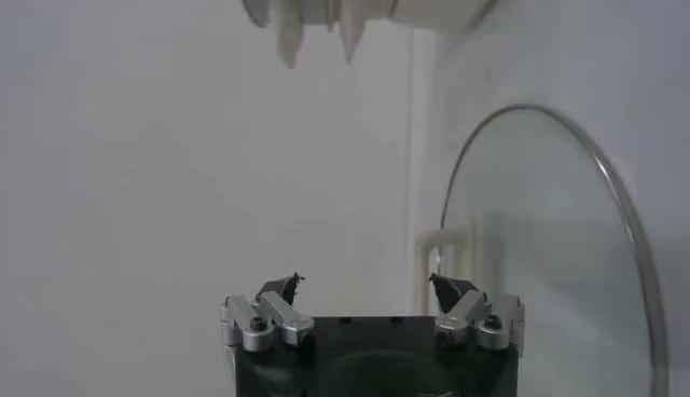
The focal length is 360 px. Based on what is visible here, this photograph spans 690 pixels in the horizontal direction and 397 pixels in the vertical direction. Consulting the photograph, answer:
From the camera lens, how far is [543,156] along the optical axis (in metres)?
0.25

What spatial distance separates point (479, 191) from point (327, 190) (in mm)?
330

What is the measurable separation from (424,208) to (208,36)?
459 millimetres

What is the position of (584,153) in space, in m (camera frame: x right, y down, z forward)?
(0.144, -0.028, 0.213)

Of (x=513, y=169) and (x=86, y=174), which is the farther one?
(x=86, y=174)

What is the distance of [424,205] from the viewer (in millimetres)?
521

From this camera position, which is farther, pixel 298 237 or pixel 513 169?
pixel 298 237

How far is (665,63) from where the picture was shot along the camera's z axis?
6.51 inches

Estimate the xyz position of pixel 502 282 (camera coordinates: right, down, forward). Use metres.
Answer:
(0.134, 0.070, 0.303)

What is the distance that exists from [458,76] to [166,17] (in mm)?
496

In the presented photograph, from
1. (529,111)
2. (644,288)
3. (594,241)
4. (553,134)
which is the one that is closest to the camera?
(644,288)

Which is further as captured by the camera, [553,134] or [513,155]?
[513,155]

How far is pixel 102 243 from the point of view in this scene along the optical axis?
60.3cm

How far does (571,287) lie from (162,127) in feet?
2.03

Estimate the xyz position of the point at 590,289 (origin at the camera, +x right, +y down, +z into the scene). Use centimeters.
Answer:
(14.3, 5.2, 20.6)

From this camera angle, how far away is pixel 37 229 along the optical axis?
0.59 metres

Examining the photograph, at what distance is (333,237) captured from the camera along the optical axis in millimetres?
641

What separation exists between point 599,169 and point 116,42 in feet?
2.28

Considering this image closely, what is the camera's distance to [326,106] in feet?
2.05

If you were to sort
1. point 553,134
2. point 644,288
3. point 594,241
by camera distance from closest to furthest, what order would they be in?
point 644,288, point 594,241, point 553,134

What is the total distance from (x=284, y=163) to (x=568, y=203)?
1.560 feet

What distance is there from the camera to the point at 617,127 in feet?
0.62

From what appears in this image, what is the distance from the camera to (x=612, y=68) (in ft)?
0.63
